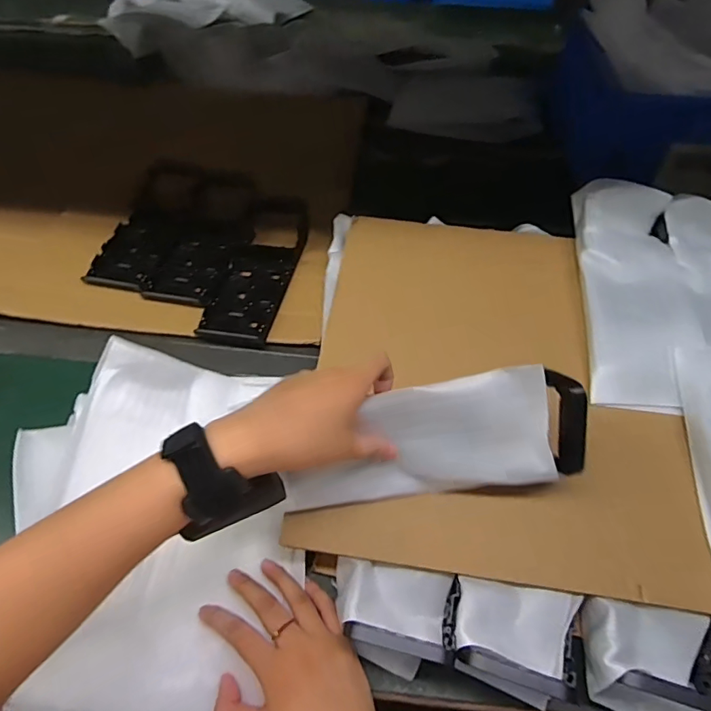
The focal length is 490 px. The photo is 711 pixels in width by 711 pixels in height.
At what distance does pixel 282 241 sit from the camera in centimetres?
61.5

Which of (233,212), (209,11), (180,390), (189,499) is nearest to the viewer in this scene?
(189,499)

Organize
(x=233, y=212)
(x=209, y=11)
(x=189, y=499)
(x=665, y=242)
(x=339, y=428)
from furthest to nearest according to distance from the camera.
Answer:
(x=209, y=11) → (x=233, y=212) → (x=665, y=242) → (x=339, y=428) → (x=189, y=499)

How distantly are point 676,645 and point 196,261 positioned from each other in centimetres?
59.4

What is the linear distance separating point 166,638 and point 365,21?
4.242 ft

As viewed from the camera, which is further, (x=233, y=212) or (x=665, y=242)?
(x=233, y=212)

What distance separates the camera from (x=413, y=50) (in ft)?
3.34

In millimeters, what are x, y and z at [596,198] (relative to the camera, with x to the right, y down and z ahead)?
(260, -169, 532)

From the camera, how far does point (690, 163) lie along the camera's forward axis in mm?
662

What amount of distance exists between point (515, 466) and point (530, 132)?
0.67 m

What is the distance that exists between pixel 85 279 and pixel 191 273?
120 millimetres

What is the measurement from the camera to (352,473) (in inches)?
14.83

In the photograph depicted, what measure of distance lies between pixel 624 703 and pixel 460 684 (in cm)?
11.7

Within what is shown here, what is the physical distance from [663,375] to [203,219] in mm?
556

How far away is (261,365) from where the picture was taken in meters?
0.52

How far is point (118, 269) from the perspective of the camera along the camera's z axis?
0.58 m

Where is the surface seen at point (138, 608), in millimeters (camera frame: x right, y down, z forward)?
(-161, 188, 361)

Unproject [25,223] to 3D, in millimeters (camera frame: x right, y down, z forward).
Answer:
(-419, -168, 620)

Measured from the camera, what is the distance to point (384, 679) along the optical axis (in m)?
0.36

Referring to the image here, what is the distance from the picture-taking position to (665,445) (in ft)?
1.41

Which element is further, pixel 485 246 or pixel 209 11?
pixel 209 11

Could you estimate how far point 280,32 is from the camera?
0.95 metres

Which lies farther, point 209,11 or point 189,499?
point 209,11
